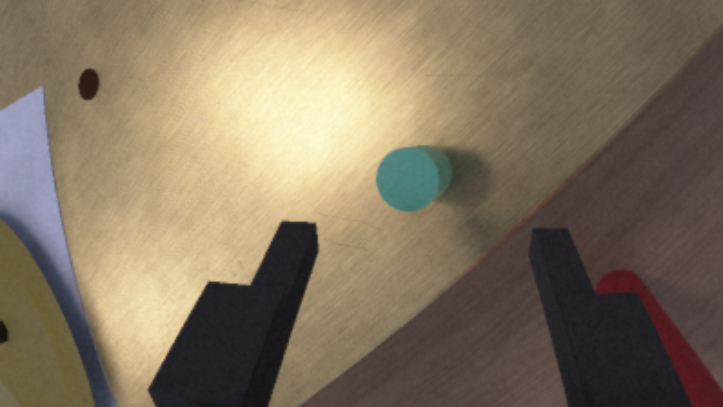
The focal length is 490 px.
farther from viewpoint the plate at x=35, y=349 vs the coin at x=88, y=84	The plate
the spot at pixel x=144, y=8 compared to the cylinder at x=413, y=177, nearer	The cylinder at x=413, y=177
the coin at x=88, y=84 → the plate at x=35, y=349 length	23.3 cm
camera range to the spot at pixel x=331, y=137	23.3 cm
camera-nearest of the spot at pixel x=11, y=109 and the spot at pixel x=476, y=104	The spot at pixel x=476, y=104
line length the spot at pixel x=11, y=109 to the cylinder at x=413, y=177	33.6 cm
